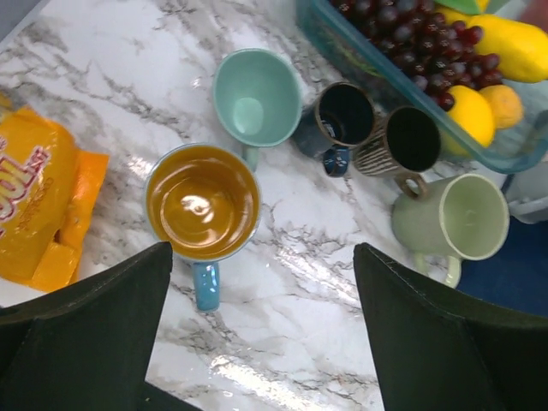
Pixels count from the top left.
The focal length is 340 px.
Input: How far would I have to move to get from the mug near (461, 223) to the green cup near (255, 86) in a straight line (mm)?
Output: 286 millimeters
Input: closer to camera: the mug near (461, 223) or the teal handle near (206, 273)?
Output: the teal handle
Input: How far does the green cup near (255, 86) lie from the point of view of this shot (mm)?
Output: 354 millimeters
